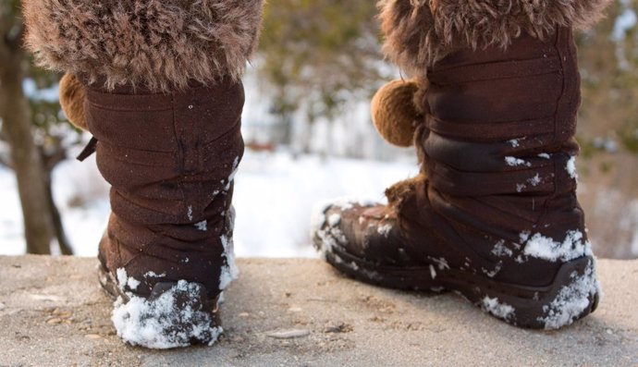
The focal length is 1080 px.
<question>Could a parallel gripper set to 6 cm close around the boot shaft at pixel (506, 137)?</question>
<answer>No.</answer>
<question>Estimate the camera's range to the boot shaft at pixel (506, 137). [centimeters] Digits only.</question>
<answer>94</answer>
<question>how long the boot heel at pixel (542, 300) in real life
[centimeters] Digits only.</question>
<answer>11</answer>
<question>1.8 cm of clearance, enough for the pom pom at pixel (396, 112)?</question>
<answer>No.</answer>
